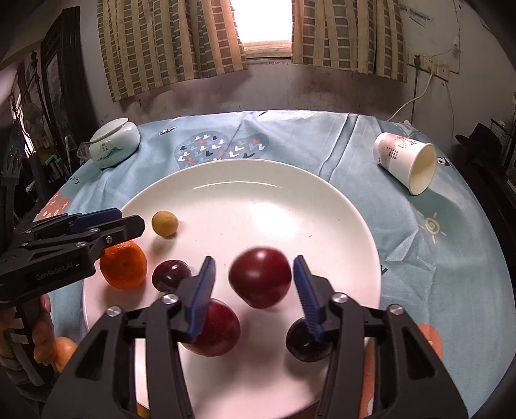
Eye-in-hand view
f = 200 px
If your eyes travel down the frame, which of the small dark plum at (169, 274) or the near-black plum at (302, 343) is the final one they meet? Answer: the near-black plum
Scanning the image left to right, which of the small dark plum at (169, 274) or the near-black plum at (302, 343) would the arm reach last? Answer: the near-black plum
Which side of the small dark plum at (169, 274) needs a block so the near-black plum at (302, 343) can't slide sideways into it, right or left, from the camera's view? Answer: right
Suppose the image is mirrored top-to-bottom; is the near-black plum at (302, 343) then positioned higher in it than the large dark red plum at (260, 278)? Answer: yes
